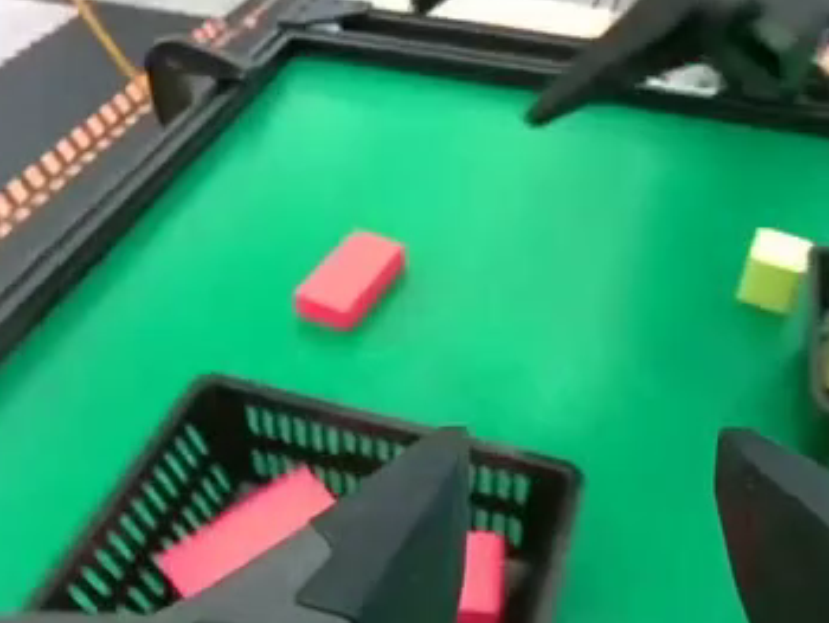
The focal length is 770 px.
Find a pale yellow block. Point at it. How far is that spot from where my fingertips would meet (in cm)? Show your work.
Where the fingertips would meet: at (591, 473), depth ≈ 11.0 cm
Pale yellow block: at (780, 249), depth ≈ 42.5 cm
Forward = object depth − fingertip depth = 42.5 − 11.0 = 31.5 cm
Right of the fingertips ≈ 13.4 cm
Down from the fingertips ≈ -6.9 cm
Total distance = √(forward² + right² + down²) = √(31.5² + 13.4² + (-6.9)²) = 34.9 cm
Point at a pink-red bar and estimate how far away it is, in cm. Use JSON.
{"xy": [337, 294], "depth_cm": 40.3}
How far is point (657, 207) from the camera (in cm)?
50.2
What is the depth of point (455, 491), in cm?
9.5
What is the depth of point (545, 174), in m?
0.52
